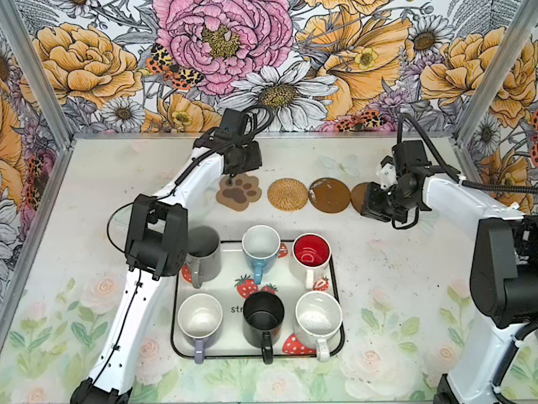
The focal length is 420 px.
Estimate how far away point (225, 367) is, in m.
0.826
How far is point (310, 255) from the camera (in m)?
0.958
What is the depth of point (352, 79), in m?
1.146
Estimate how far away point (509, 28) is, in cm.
102.6
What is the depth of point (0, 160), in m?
0.960
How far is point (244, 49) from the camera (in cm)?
107.1
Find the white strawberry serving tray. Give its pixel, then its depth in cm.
(284, 277), 95.2 cm
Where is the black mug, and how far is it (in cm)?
(264, 312), 87.8 cm
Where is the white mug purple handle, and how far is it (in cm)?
(200, 316), 87.5 cm
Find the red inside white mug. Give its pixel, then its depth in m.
(312, 252), 0.957 m
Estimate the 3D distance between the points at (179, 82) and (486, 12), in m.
0.786
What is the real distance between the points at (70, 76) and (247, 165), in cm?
54.9
